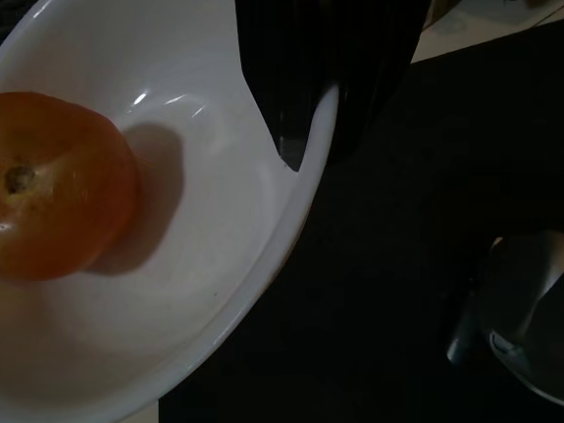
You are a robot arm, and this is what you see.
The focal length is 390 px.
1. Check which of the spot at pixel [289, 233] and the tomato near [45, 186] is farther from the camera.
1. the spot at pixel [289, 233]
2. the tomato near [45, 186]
2
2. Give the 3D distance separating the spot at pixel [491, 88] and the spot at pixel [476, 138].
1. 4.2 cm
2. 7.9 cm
2
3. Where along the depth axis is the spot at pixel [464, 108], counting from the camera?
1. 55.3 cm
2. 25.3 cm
1
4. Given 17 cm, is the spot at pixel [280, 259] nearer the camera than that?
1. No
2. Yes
2
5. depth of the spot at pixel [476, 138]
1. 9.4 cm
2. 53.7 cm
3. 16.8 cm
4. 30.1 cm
2
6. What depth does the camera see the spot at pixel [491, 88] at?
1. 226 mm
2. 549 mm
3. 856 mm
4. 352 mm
2
